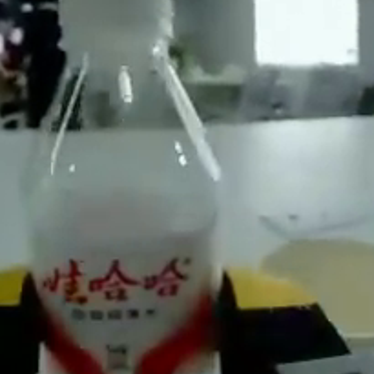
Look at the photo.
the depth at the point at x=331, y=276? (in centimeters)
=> 14.5 centimeters
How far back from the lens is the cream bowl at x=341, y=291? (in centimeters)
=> 13.8 centimeters
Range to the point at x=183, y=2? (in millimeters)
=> 6013 millimeters
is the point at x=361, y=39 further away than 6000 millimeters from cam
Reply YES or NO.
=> NO
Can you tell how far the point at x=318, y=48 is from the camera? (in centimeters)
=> 347.7 centimeters
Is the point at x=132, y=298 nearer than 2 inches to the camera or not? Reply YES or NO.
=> NO
